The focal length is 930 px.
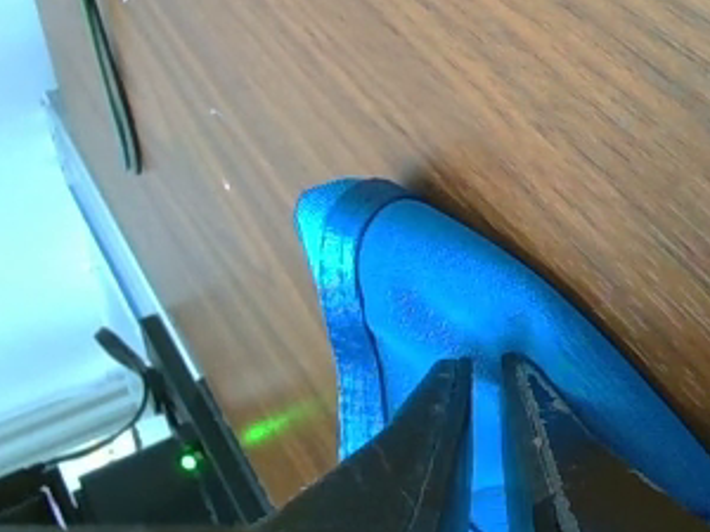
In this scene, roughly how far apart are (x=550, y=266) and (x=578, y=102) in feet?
0.096

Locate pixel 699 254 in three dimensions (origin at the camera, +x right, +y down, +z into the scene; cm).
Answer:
(4.0, -0.1, 10.3)

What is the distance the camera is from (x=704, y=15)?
0.295 feet

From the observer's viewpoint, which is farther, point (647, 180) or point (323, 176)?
point (323, 176)

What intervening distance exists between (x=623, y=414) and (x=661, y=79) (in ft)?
0.145

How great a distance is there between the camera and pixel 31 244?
73.1cm

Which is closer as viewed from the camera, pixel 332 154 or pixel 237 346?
pixel 332 154

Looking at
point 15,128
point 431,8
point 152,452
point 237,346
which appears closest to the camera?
point 431,8

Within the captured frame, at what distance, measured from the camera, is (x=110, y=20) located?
0.372m

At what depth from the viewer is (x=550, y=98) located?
0.394 ft

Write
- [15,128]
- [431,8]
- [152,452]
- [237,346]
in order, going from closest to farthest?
1. [431,8]
2. [237,346]
3. [152,452]
4. [15,128]

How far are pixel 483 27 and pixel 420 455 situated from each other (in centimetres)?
6.1

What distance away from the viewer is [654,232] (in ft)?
0.359

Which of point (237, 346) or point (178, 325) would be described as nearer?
point (237, 346)

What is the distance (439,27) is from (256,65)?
0.094 m

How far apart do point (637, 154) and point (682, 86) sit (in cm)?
1.3

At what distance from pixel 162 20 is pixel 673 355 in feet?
0.739

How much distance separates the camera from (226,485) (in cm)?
46.5

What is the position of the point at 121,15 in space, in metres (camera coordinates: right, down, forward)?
(-0.083, -0.091, 0.351)

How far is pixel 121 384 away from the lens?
2.789ft

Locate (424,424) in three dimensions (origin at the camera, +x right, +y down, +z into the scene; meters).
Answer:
(0.009, 0.019, 0.113)

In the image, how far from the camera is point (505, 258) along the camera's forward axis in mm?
141

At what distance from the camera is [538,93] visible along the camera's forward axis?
122mm
